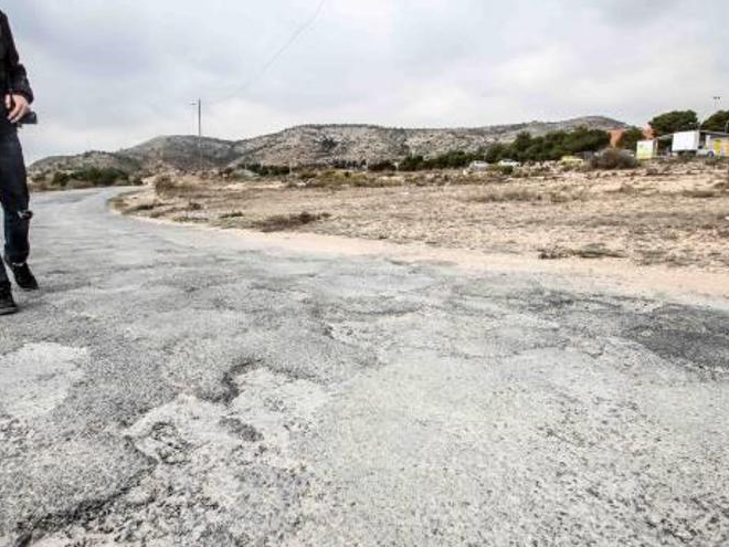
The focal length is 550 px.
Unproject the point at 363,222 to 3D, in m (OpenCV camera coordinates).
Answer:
(-0.02, -0.82, 8.92)

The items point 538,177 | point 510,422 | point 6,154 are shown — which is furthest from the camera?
point 538,177

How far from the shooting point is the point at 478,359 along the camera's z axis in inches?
84.0

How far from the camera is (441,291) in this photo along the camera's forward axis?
341 centimetres

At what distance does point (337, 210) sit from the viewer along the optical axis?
12.0 m

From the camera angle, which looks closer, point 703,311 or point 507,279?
point 703,311

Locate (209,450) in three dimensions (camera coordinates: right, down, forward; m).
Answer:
(-0.41, 0.46, 1.43)

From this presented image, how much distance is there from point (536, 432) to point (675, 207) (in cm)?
967

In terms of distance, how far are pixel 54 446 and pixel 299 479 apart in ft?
2.21

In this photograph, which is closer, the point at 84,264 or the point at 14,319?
the point at 14,319

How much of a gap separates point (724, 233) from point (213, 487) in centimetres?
683

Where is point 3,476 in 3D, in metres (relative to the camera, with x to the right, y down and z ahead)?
(-0.86, 0.49, 1.29)

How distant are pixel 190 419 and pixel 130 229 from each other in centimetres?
796

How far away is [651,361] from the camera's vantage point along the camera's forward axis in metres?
2.13

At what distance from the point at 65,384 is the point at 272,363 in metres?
0.71

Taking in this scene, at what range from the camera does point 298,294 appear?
3.26 m

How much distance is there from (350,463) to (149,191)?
35.4 m

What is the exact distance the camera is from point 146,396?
1748 millimetres

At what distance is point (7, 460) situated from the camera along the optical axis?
1.36 m

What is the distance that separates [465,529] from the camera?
3.71 feet

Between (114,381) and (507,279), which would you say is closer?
(114,381)

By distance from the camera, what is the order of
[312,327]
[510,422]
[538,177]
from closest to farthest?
[510,422], [312,327], [538,177]

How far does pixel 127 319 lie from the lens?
2.65 metres
